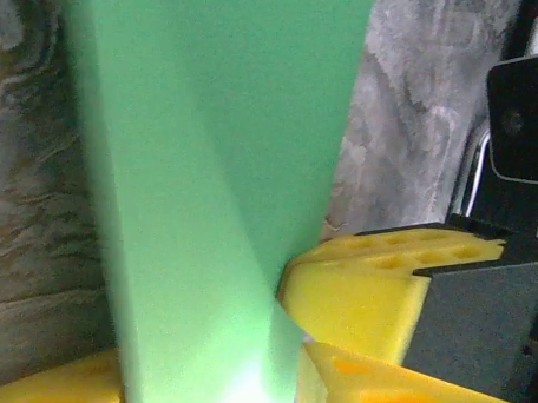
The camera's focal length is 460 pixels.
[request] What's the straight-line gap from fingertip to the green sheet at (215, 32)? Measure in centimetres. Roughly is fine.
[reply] Roughly 7 centimetres
